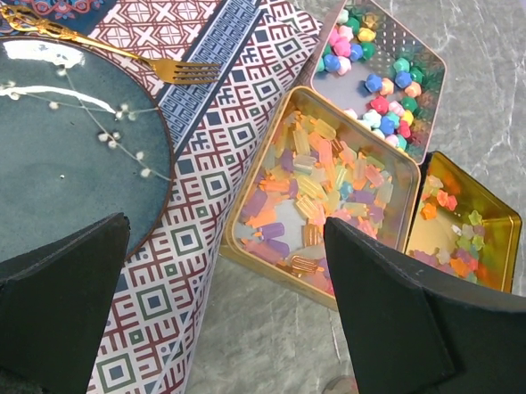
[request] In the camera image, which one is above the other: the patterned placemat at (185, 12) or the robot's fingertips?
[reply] the patterned placemat at (185, 12)
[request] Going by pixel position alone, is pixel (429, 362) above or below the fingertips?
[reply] below
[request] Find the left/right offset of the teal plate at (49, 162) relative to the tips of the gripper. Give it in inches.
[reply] left: 6.1 in
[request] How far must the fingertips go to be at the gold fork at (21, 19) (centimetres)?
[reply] approx. 30.1 cm
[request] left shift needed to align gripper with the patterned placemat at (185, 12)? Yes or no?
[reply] yes
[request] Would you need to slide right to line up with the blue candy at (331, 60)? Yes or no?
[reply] yes
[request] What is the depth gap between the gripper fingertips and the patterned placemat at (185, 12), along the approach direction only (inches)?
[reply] approx. 11.9 in
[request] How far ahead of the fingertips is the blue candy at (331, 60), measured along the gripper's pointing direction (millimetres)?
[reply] approx. 303 mm
